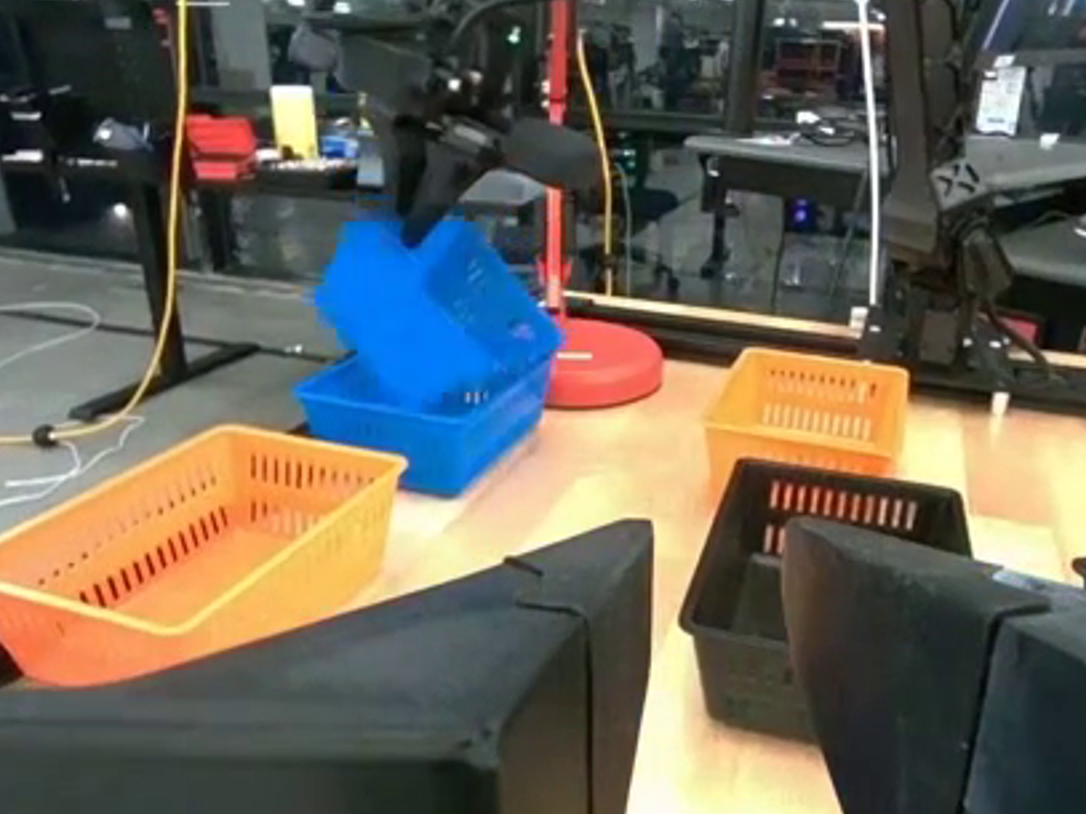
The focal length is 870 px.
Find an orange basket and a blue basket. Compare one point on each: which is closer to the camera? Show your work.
Orange basket: pixel (217, 548), depth ~ 45.3 cm
Blue basket: pixel (441, 324), depth ~ 53.2 cm
Compare the depths: 45.3 < 53.2
Closer to the camera: orange basket
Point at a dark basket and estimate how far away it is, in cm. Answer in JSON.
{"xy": [732, 607], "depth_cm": 41.1}
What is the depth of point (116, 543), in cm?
39.8
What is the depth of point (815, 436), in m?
0.61
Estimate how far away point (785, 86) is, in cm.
239.5
